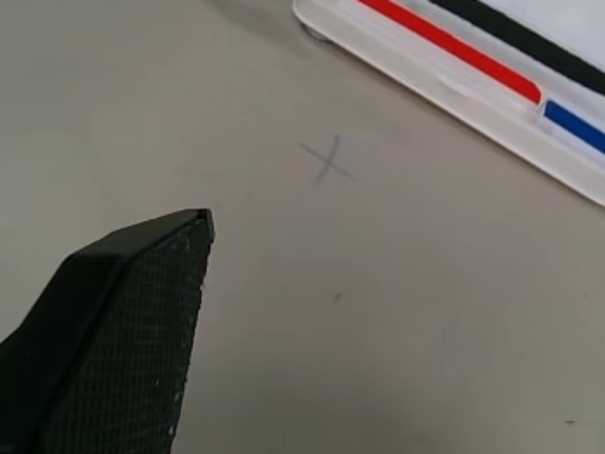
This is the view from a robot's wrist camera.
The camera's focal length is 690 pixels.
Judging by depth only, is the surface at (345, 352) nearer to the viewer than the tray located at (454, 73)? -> yes
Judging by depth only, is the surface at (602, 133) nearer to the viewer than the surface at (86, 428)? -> no
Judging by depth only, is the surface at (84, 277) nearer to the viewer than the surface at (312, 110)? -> yes
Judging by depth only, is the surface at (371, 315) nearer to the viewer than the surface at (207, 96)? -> yes
